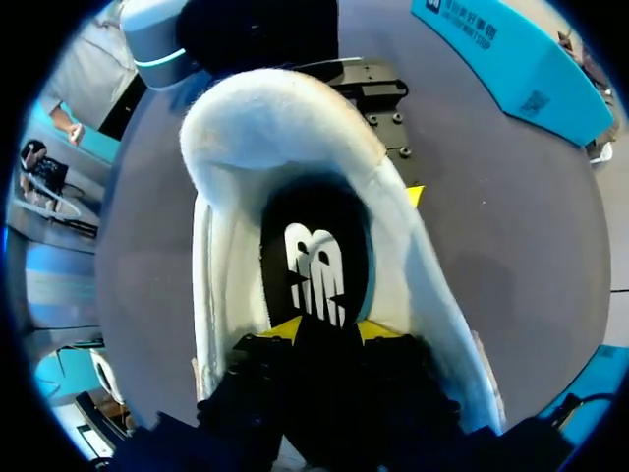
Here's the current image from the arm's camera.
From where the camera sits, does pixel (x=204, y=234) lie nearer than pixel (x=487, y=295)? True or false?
true
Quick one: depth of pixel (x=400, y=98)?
approximately 8.6 cm
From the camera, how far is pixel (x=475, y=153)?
approximately 14.3 cm
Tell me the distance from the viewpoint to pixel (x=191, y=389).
approximately 13.6 cm
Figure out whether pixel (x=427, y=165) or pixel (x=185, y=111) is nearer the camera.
pixel (x=427, y=165)
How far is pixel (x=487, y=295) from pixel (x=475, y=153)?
approximately 12.5 cm
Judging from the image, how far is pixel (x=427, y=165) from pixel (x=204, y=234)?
approximately 15.9 cm
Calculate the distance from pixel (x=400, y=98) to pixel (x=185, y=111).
approximately 27.8 cm
